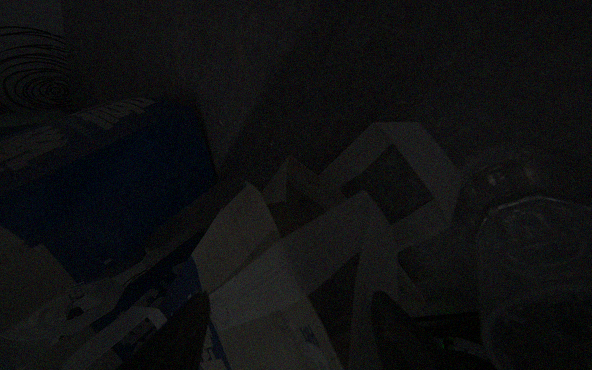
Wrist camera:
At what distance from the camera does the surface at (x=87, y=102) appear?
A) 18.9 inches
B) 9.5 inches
A

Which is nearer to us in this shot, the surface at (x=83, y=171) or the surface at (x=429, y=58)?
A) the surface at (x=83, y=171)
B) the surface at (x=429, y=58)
B

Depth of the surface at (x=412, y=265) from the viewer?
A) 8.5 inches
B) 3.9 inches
A

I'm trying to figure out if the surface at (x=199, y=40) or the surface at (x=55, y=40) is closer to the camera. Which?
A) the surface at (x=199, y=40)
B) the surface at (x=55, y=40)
A

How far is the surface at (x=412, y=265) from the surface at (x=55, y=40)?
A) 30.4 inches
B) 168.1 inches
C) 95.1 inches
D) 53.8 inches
A

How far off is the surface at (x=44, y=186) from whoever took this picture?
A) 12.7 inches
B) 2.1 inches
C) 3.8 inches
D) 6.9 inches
D

